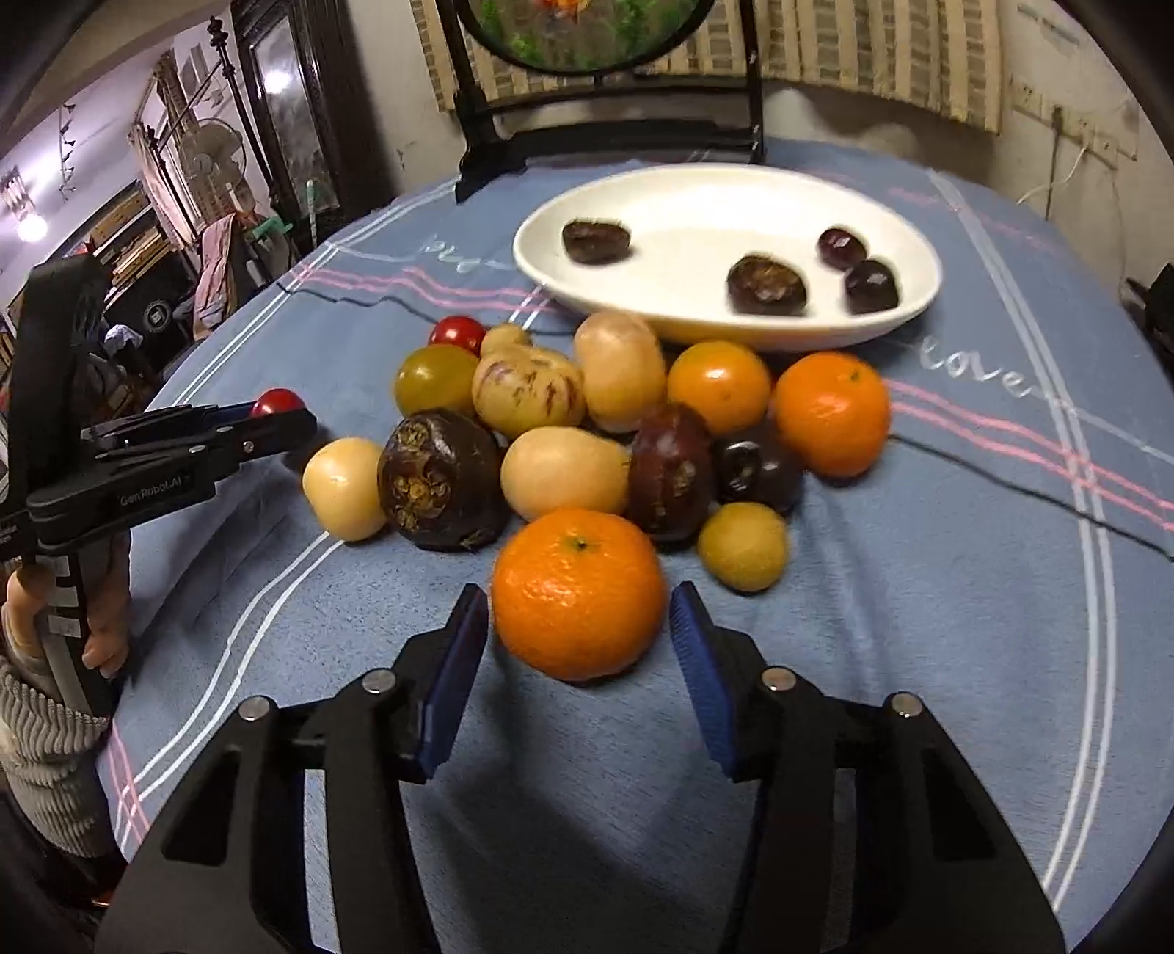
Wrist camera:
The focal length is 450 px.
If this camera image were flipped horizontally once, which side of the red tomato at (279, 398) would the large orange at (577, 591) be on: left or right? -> left
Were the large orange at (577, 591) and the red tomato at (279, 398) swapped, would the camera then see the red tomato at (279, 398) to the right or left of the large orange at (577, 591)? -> right
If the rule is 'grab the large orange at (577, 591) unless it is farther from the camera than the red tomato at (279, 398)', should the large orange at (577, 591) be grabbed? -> yes
